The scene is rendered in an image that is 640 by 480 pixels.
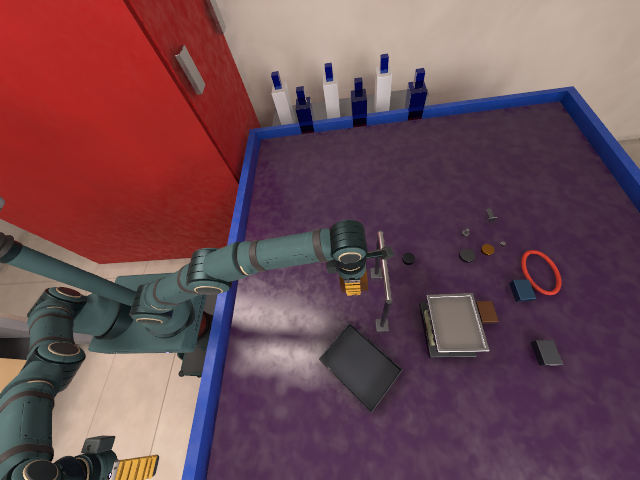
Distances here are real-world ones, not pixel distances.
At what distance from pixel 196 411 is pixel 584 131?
2.006 metres

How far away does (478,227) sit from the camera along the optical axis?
3.522 ft

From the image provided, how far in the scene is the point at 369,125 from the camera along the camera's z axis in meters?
1.489

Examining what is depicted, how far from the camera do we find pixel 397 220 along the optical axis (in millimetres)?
1146

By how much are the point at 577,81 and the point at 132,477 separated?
294.1 cm

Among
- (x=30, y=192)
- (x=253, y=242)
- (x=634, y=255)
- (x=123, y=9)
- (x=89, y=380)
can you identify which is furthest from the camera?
(x=89, y=380)

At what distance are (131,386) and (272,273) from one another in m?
1.644

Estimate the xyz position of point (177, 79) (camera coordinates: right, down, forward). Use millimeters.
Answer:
(-538, -606, 991)

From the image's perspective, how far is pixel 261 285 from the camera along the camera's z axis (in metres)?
1.094

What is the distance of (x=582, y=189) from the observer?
1086mm

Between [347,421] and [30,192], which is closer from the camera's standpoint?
[347,421]

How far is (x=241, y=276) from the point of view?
566 millimetres

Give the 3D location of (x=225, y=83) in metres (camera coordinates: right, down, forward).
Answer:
(-0.497, -0.822, 1.379)

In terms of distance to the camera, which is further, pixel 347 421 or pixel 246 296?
pixel 246 296

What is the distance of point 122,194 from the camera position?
155.6 cm

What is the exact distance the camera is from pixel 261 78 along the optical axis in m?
1.799

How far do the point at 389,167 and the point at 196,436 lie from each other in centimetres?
131.1

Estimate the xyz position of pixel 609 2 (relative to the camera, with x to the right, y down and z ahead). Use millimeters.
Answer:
(1589, -1304, 1441)

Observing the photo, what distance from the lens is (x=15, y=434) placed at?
0.421m

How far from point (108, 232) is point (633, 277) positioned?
9.331 ft

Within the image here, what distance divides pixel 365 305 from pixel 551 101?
1460 mm

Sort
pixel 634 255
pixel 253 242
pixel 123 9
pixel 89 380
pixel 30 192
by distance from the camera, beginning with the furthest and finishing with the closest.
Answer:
pixel 89 380, pixel 30 192, pixel 634 255, pixel 123 9, pixel 253 242

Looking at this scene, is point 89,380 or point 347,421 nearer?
point 347,421
